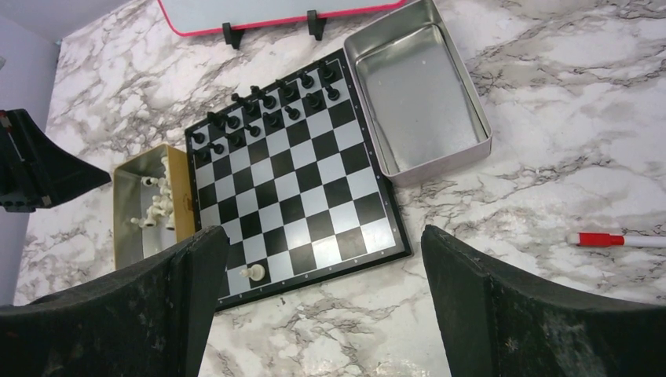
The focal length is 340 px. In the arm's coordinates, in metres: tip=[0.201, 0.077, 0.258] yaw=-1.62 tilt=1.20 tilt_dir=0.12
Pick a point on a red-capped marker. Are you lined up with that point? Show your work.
Red-capped marker: at (598, 239)
Going straight down, the gripper lands at: (421, 267)
Offset right in the picture ≈ 0.159 m
Offset up in the picture ≈ 0.017 m
Picture right, in the arm's axes = (cos(yaw), sin(yaw)) = (cos(-1.62), sin(-1.62)) = (-0.049, -0.999)
Picture up, in the arm's axes = (-sin(yaw), cos(yaw)) = (0.999, -0.049)
Move = offset right × picture right + offset up × picture up = 0.159 × (-0.049, -0.999) + 0.017 × (0.999, -0.049) = (0.009, -0.160) m
Target = tip + move = (0.201, 0.077) + (0.009, -0.160) = (0.210, -0.083) m
Distance to move = √(0.009² + (-0.160)²) = 0.160 m
Lined up (within 0.02 m)? 0.160 ≥ 0.02, so no
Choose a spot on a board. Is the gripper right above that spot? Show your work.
Board: at (294, 190)
Going straight down, the gripper lands at: (421, 267)
Offset right in the picture ≈ -0.145 m
Offset up in the picture ≈ 0.098 m
Picture right, in the arm's axes = (cos(yaw), sin(yaw)) = (cos(-1.62), sin(-1.62)) = (-0.049, -0.999)
Picture up, in the arm's axes = (-sin(yaw), cos(yaw)) = (0.999, -0.049)
Move = offset right × picture right + offset up × picture up = -0.145 × (-0.049, -0.999) + 0.098 × (0.999, -0.049) = (0.105, 0.140) m
Target = tip + move = (0.201, 0.077) + (0.105, 0.140) = (0.306, 0.217) m
Distance to move = √(0.105² + 0.140²) = 0.175 m
Lined up (within 0.02 m)? 0.175 ≥ 0.02, so no
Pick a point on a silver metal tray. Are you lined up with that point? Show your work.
Silver metal tray: at (431, 133)
Going straight down, the gripper lands at: (421, 267)
Offset right in the picture ≈ 0.024 m
Offset up in the picture ≈ 0.149 m
Picture right, in the arm's axes = (cos(yaw), sin(yaw)) = (cos(-1.62), sin(-1.62)) = (-0.049, -0.999)
Picture up, in the arm's axes = (-sin(yaw), cos(yaw)) = (0.999, -0.049)
Move = offset right × picture right + offset up × picture up = 0.024 × (-0.049, -0.999) + 0.149 × (0.999, -0.049) = (0.148, -0.031) m
Target = tip + move = (0.201, 0.077) + (0.148, -0.031) = (0.349, 0.046) m
Distance to move = √(0.148² + (-0.031)²) = 0.151 m
Lined up (within 0.02 m)? 0.151 ≥ 0.02, so no
